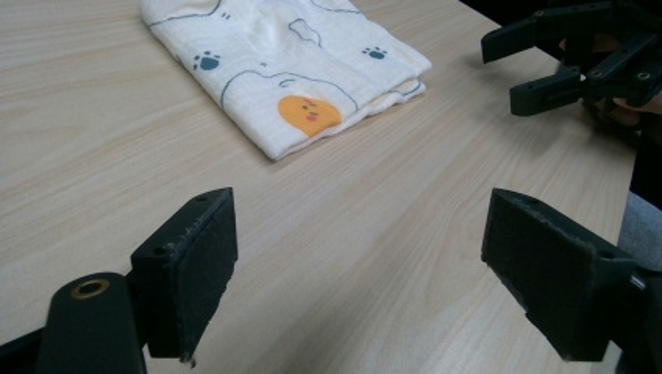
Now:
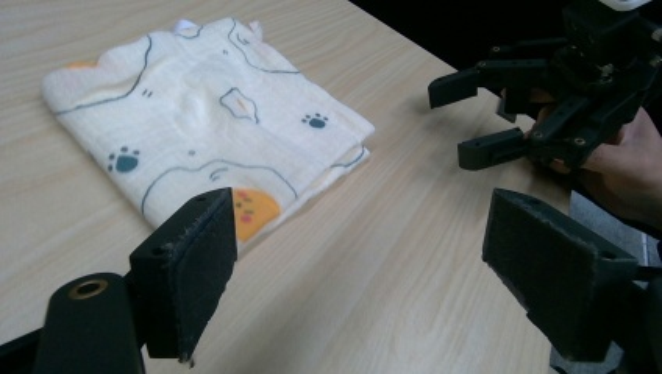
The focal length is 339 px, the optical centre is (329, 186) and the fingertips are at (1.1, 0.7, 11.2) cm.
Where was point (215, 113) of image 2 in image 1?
[284, 36]
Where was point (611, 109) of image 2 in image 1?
out of view
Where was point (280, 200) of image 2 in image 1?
[342, 109]
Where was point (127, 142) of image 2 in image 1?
[209, 48]
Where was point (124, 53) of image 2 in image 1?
out of view
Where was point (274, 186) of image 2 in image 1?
[336, 97]
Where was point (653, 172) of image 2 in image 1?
out of view
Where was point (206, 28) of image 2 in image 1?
out of view
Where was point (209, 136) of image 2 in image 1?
[279, 54]
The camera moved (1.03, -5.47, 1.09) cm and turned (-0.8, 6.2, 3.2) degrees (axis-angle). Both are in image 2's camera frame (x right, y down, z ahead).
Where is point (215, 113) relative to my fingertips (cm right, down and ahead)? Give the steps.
Same point in image 1: (284, 36)
Lens distortion: small
With the camera's turn undone = (284, 36) rotated by (0.8, -6.2, -3.2) degrees = (237, 31)
Parallax in y = 31 - 113 = -82 px
Pixels from centre = 31 - 186 = -155 px
Depth = (focal length * move down - pixels from centre * move ahead) / parallax = (339 * (-5.47) - (-155) * 1.09) / (-82) = (-1854.33 - (-168.95)) / (-82) = -1685.38 / (-82) = 20.6 cm
Right of the camera = (x - centre x) * depth / focal length = (215 - 329) * 20.6 / 339 = -6.9 cm
Down from the camera = (y - centre y) * depth / focal length = (113 - 186) * 20.6 / 339 = -4.4 cm
Offset = (right, down, depth) - fingertips = (-6.9, -4.4, 20.6) - (1.1, 0.7, 11.2) = (-8.0, -5.1, 9.4) cm
If I closed now, would that point be between the fingertips? no
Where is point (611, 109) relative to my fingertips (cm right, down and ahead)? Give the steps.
Same point in image 1: out of view, so can't triangulate
Estimated depth: about 20.7 cm
Right of the camera: about 17.4 cm
Down from the camera: about -4.7 cm
Offset = (right, down, depth) - fingertips = (17.4, -4.7, 20.7) - (1.1, 0.7, 11.2) = (16.3, -5.4, 9.5) cm
If I closed now, would that point be between the fingertips? no
